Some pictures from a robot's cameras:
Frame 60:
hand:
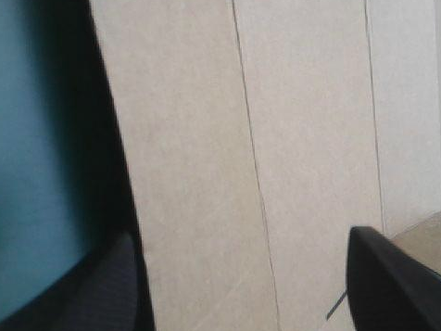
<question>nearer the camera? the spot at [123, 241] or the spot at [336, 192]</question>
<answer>The spot at [123, 241].</answer>
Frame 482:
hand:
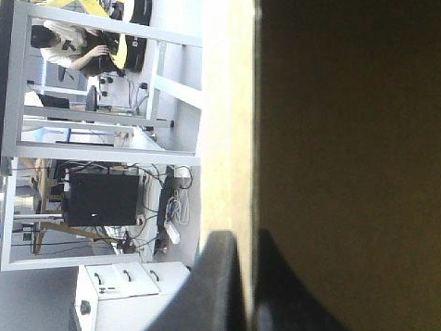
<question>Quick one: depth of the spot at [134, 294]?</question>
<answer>235.6 cm.</answer>
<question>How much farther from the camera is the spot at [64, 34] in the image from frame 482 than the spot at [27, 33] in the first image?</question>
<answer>415.4 cm.</answer>
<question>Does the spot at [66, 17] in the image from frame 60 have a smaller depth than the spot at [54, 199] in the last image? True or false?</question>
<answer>True.</answer>
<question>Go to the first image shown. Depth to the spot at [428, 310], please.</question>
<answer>7.8 cm.</answer>
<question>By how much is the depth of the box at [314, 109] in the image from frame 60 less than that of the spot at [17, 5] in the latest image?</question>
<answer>154.7 cm.</answer>
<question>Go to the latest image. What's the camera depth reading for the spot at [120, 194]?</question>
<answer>323.3 cm.</answer>
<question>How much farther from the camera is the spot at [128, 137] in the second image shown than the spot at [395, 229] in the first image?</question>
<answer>326.0 cm.</answer>
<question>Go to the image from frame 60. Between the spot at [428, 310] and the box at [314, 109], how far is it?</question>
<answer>22.1 cm.</answer>
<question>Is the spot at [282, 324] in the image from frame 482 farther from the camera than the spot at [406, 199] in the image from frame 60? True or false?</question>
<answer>False.</answer>
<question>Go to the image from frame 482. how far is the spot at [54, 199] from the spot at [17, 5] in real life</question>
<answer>205.4 cm.</answer>
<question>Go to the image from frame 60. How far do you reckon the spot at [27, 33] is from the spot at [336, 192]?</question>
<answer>23.7 cm.</answer>
